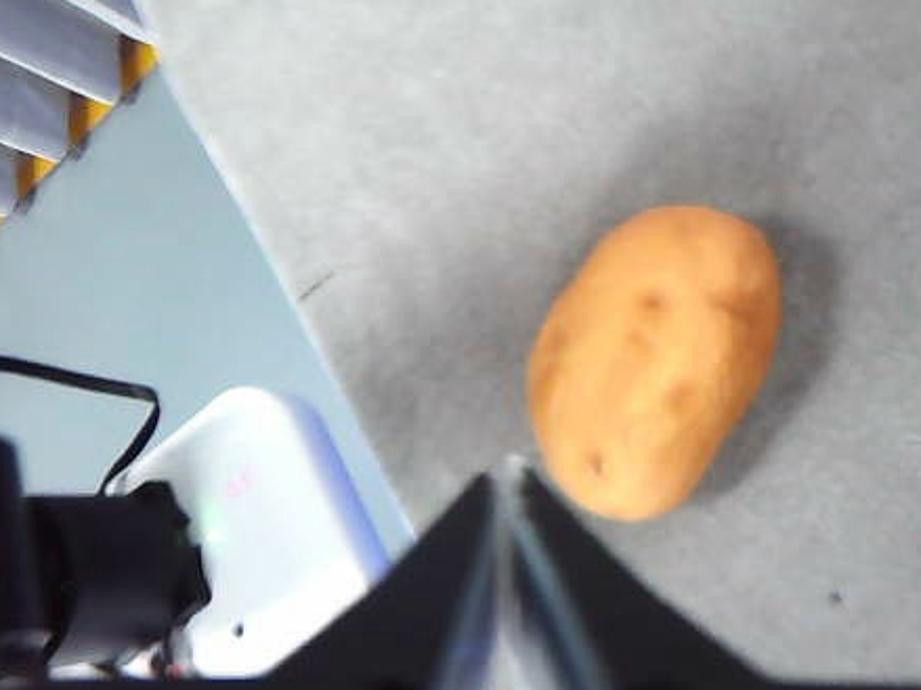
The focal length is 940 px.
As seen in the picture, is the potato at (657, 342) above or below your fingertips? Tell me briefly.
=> The potato at (657, 342) appears above the fingertips in the picture.
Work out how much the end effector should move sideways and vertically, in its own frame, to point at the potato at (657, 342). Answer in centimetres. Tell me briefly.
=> Move 3.7 centimetres to the right and 2.3 centimetres down.
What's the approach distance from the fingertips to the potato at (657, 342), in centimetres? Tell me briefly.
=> 10.8 centimetres ahead.
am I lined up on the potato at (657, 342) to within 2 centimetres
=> nope
